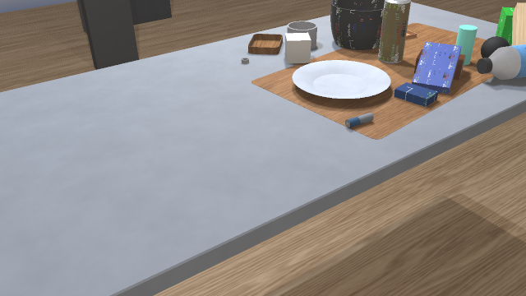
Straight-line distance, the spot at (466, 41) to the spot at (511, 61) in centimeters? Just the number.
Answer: 11
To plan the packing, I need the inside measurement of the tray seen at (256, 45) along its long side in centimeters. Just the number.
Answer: 9
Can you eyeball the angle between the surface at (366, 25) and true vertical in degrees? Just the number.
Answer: 3
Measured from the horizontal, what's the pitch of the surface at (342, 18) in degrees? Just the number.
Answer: 88
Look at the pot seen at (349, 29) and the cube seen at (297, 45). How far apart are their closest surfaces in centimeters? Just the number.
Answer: 8
